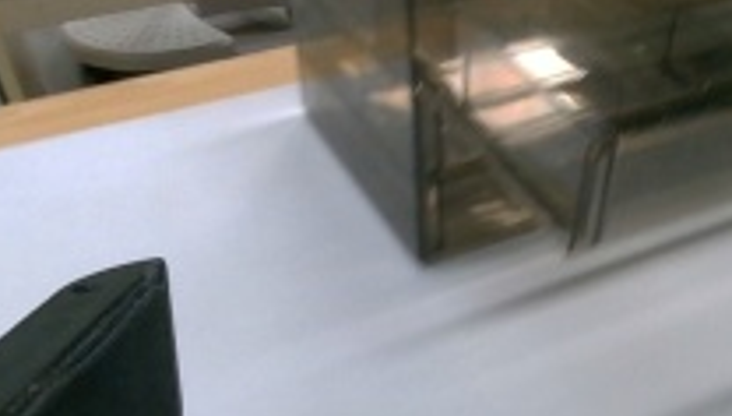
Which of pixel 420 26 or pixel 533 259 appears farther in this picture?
pixel 533 259

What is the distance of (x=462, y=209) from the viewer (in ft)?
0.873

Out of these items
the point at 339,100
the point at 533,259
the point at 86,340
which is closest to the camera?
the point at 86,340

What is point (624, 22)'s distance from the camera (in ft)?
0.837

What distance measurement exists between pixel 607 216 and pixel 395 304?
106 mm

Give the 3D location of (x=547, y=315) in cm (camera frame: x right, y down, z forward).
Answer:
(6.0, 3.6, 24.9)

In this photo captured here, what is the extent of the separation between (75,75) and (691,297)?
184.7 cm

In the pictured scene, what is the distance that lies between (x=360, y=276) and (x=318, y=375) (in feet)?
0.157

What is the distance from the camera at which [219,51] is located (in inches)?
70.90

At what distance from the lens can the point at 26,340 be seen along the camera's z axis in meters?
0.076

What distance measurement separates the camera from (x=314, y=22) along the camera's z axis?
0.309 meters

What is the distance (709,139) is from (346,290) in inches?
5.42

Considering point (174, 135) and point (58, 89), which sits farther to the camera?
point (58, 89)

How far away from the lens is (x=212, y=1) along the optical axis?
2187 millimetres

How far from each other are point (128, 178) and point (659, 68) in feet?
0.727

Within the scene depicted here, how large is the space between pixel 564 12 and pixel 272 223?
13.5cm

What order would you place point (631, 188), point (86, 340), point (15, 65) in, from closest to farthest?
point (86, 340)
point (631, 188)
point (15, 65)

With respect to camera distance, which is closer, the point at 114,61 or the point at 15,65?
the point at 15,65

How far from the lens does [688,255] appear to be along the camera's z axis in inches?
10.58

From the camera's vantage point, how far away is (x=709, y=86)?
28.3cm

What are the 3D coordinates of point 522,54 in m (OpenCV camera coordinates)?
(0.051, -0.049, 0.245)

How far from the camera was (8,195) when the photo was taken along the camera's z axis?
1.090 ft

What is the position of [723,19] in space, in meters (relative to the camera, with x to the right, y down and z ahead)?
(0.130, -0.068, 0.270)
